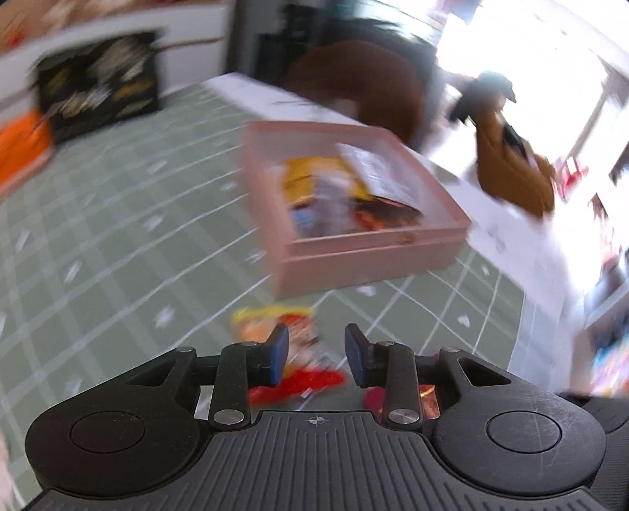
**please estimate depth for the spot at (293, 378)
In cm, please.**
Roughly 17.9 cm.

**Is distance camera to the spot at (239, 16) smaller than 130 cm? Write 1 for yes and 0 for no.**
0

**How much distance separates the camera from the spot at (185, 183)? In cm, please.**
It's 31.1 cm away.

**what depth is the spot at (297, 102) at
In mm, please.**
It's about 540 mm away.

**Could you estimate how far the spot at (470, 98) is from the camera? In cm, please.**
152.4 cm or so.

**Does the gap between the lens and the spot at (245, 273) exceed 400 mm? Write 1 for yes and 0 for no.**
0

